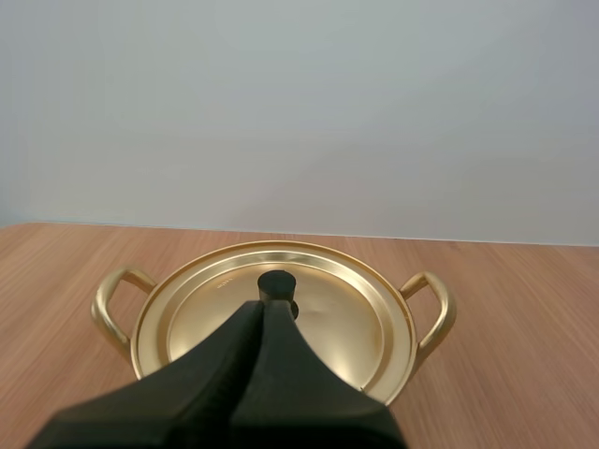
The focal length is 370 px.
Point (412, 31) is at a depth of 33.8 cm.
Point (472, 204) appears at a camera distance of 42.9 cm.
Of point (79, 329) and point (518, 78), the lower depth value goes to point (79, 329).
